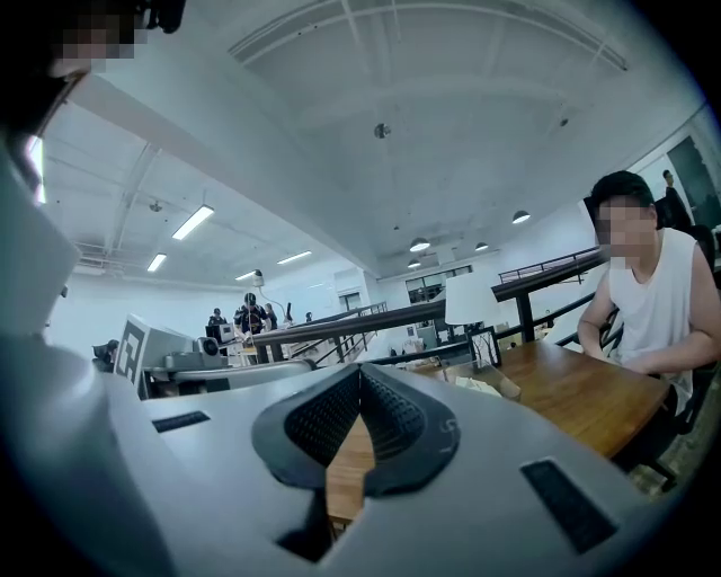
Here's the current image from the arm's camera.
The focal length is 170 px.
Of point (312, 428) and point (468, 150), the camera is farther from point (468, 150).
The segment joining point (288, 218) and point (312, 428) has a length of 210.9 centimeters.
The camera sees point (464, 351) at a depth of 68.2 centimeters.
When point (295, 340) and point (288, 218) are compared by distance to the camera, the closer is point (295, 340).
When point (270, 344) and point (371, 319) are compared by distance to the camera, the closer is point (371, 319).
